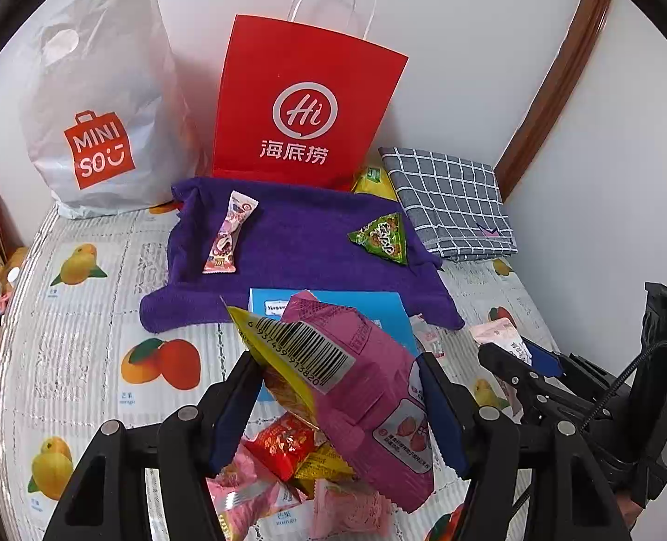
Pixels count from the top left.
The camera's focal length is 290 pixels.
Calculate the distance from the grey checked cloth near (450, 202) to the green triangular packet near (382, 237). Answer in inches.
about 9.1 in
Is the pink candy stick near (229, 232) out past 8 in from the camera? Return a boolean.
true
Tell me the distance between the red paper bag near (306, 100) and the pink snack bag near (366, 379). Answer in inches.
about 13.3 in
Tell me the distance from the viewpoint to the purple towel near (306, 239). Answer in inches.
about 15.4 in
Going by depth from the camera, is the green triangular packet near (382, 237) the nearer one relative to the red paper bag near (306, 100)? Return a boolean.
false
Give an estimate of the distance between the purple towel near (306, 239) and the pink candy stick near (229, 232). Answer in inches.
about 4.3 in
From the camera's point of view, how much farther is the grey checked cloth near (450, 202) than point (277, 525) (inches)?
about 14.4 in
